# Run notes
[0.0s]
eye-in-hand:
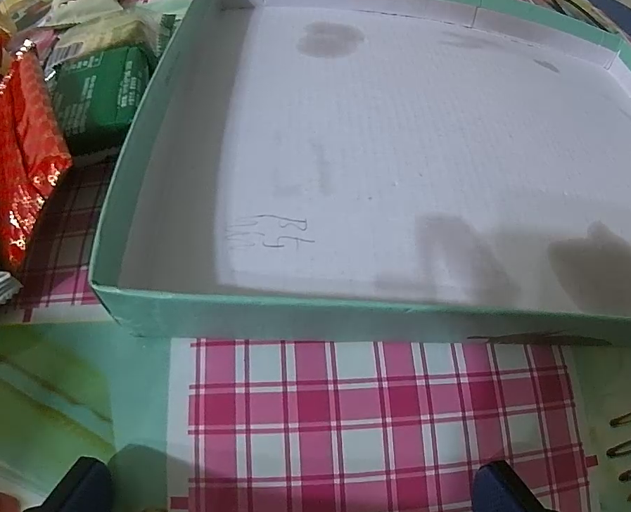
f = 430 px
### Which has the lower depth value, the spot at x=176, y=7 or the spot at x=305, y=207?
The spot at x=305, y=207.

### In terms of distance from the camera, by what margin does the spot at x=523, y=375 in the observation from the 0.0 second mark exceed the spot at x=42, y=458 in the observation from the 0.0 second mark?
1.0in.

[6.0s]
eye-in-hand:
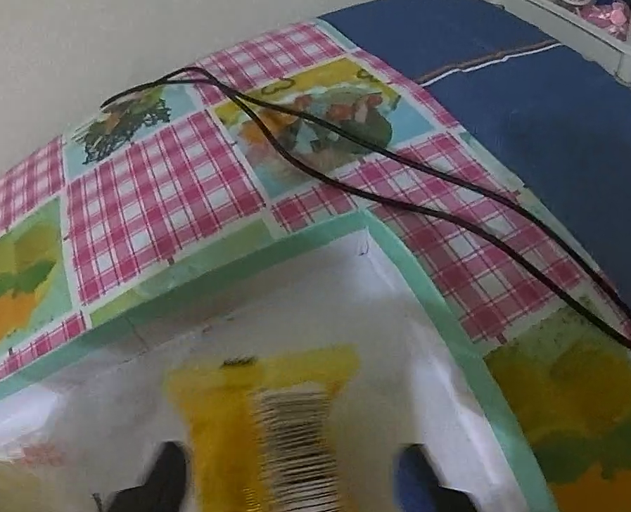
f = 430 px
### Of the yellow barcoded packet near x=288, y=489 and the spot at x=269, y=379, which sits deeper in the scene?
The spot at x=269, y=379.

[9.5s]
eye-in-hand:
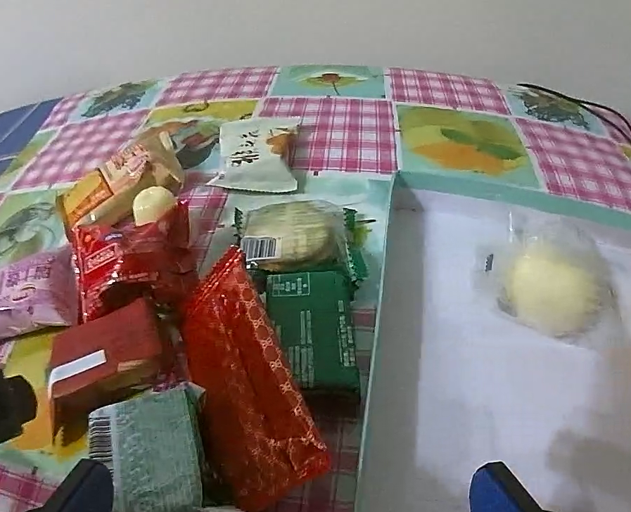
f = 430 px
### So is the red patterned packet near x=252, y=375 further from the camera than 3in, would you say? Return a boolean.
True

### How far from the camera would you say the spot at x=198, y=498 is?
5.6in.

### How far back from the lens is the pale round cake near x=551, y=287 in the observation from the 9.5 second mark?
7.8in.

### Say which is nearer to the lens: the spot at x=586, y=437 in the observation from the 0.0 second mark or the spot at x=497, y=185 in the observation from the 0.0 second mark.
The spot at x=586, y=437 in the observation from the 0.0 second mark.

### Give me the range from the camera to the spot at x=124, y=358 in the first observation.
4.7in.

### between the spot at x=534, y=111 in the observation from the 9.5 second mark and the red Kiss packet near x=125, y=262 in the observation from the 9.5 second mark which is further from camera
The spot at x=534, y=111 in the observation from the 9.5 second mark.

